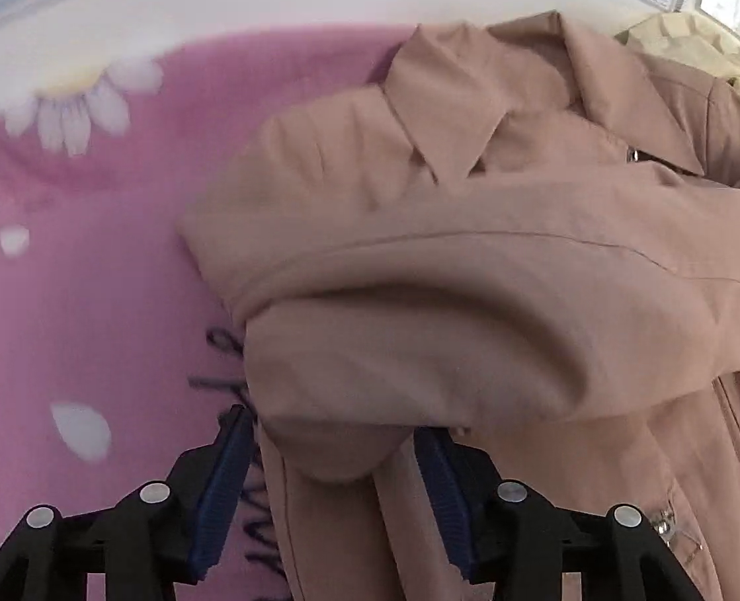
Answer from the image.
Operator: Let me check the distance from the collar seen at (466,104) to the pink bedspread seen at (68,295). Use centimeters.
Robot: Roughly 25.3 cm
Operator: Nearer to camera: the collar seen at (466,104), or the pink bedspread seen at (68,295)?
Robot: The pink bedspread
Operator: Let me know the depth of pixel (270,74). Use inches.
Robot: Roughly 10.7 in
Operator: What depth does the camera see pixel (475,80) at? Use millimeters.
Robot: Roughly 229 mm
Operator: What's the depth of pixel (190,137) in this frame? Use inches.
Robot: Roughly 11.2 in
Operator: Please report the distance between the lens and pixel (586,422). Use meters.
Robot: Roughly 0.141 m
